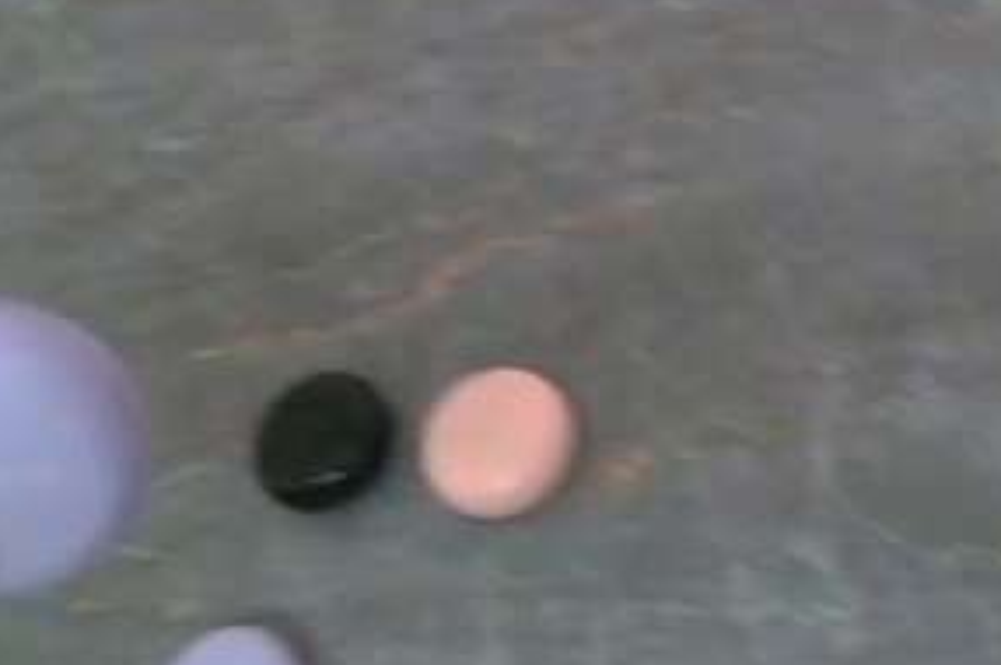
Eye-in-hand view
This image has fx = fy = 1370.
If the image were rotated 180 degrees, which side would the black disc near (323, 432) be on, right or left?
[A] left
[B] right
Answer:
[B] right
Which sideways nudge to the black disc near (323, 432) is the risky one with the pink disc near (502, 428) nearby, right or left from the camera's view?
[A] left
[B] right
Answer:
[B] right
